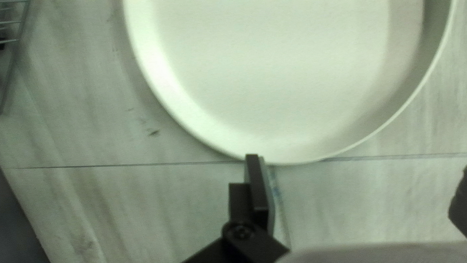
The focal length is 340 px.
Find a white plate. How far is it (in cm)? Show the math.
Location: (282, 77)
Endpoints: (148, 82), (423, 82)
Size in the image = 423 - 148 = 275 px
Physical size ≈ 22.9 cm
Depth = focal length · physical size / size in the image = 340 · 22.9 / 275 = 28.3 cm
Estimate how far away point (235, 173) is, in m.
0.352
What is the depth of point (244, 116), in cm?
31.5
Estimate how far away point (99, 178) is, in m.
0.451
